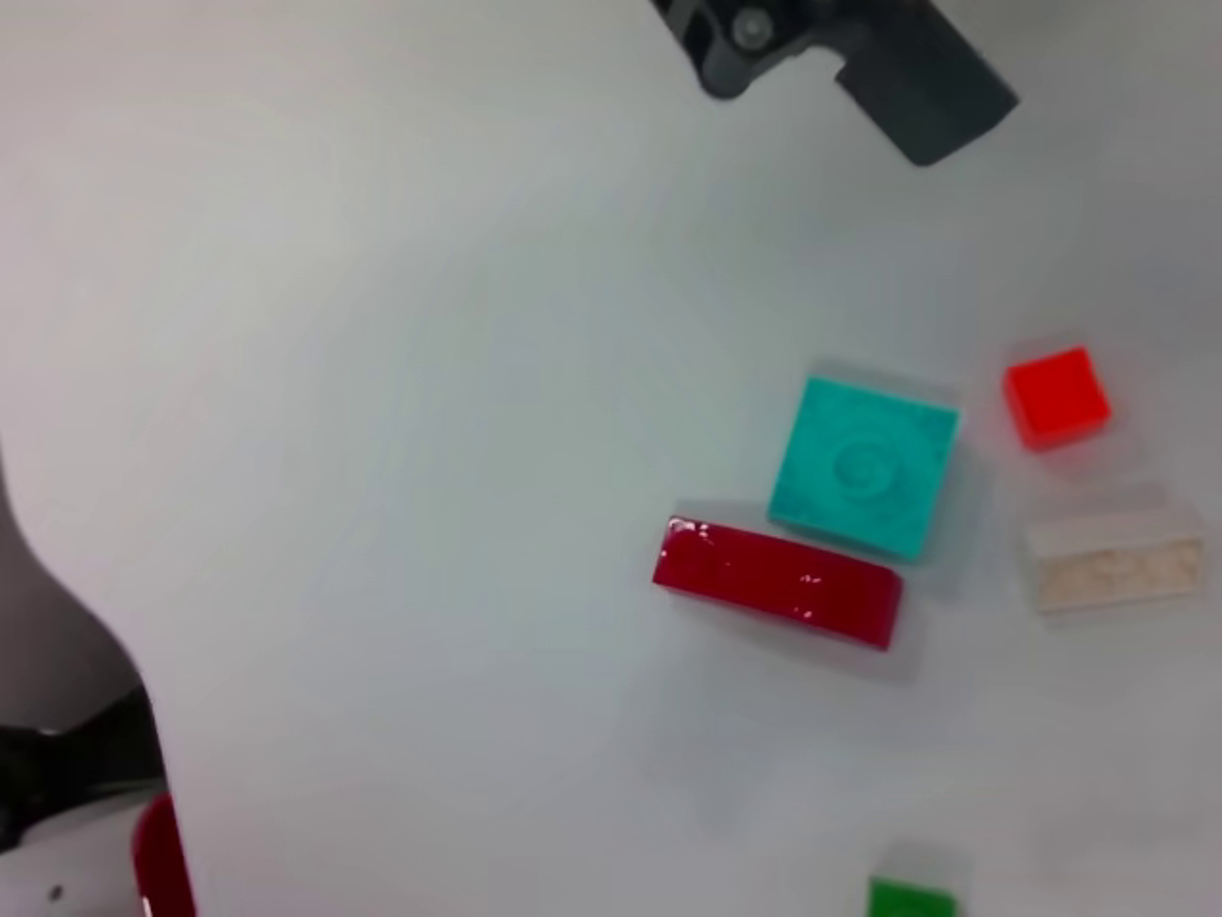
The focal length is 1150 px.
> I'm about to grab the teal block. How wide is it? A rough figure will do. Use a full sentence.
The real-world width of the teal block is close to 32 millimetres.
